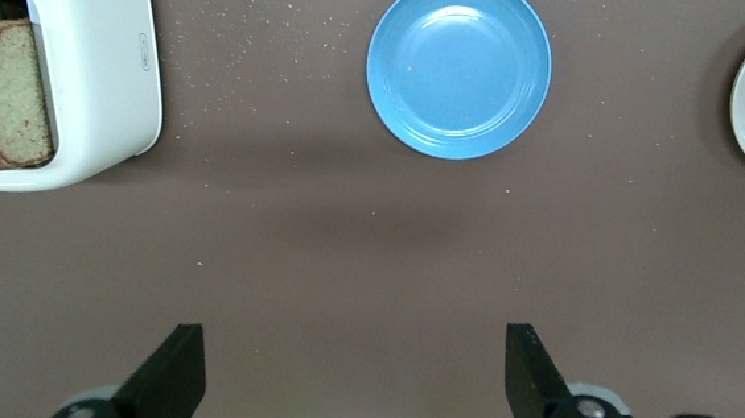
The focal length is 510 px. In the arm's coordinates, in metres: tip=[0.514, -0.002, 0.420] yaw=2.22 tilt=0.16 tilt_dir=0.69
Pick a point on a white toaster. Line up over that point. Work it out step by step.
White toaster: pixel (89, 56)
Going straight down, the gripper lands at: (376, 106)
Gap right in the picture ≈ -0.235 m
Gap up in the picture ≈ 0.071 m
Picture right, in the arm's axes = (cos(yaw), sin(yaw)) = (cos(2.22), sin(2.22)) = (-0.605, 0.797)
Picture up, in the arm's axes = (-sin(yaw), cos(yaw)) = (-0.797, -0.605)
Move = gap right * picture right + gap up * picture up = -0.235 * (-0.605, 0.797) + 0.071 * (-0.797, -0.605) = (0.086, -0.230) m
New position = tip + move = (0.514, -0.002) + (0.086, -0.230) = (0.600, -0.232) m
Length of the move = sqrt(0.086^2 + (-0.230)^2) = 0.246 m
Lined up before the move (within 0.02 m)? 0.246 >= 0.02, so no
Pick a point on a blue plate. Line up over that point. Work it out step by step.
Blue plate: pixel (459, 66)
Going straight down, the gripper lands at: (376, 106)
Gap right in the picture ≈ 0.092 m
Gap up in the picture ≈ 0.038 m
Picture right, in the arm's axes = (cos(yaw), sin(yaw)) = (cos(2.22), sin(2.22)) = (-0.605, 0.797)
Picture up, in the arm's axes = (-sin(yaw), cos(yaw)) = (-0.797, -0.605)
Move = gap right * picture right + gap up * picture up = 0.092 * (-0.605, 0.797) + 0.038 * (-0.797, -0.605) = (-0.086, 0.050) m
New position = tip + move = (0.514, -0.002) + (-0.086, 0.050) = (0.428, 0.048) m
Length of the move = sqrt((-0.086)^2 + 0.050^2) = 0.099 m
Lined up before the move (within 0.02 m)? 0.099 >= 0.02, so no
